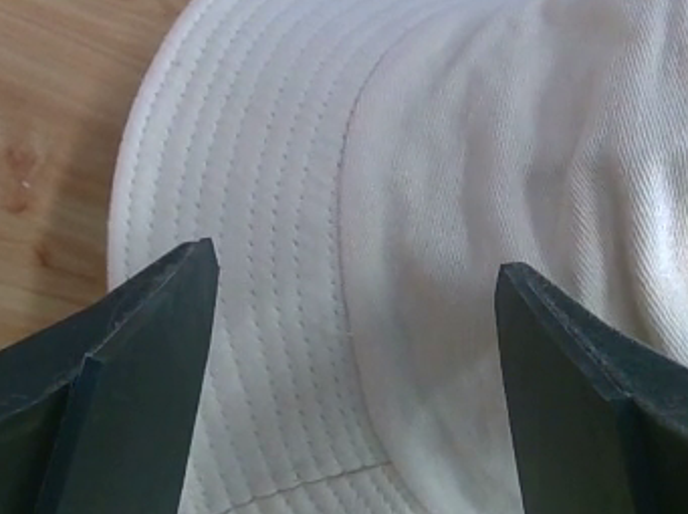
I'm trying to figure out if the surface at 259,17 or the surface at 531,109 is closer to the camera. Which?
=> the surface at 531,109
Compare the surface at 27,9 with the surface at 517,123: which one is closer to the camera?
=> the surface at 517,123
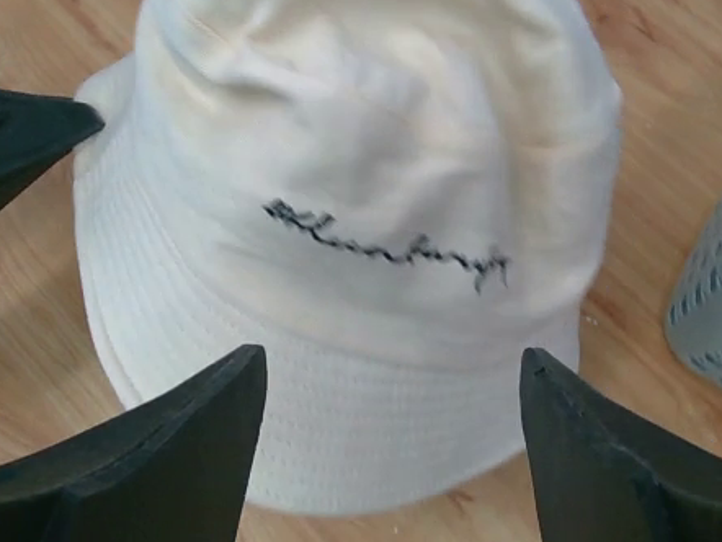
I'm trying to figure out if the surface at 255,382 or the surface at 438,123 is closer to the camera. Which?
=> the surface at 255,382
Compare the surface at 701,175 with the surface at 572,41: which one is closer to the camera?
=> the surface at 572,41
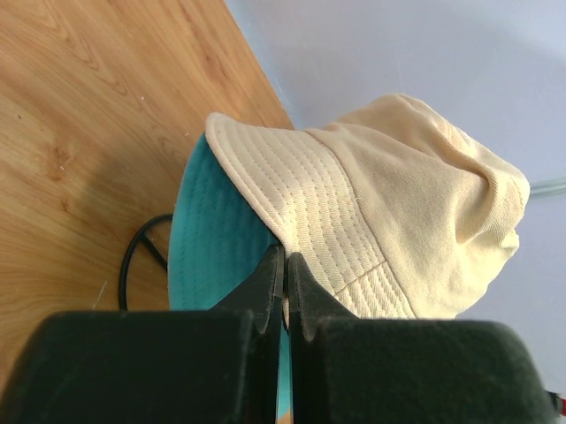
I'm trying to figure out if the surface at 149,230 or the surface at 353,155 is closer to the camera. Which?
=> the surface at 353,155
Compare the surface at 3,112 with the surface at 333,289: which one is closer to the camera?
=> the surface at 333,289
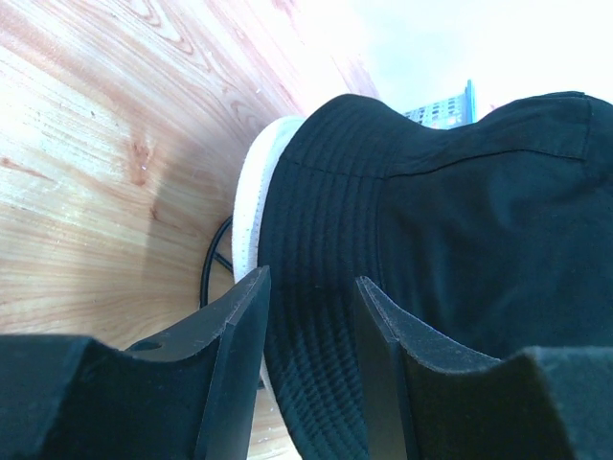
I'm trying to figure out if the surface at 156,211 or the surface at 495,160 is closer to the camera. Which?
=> the surface at 495,160
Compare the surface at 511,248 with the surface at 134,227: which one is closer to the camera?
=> the surface at 511,248
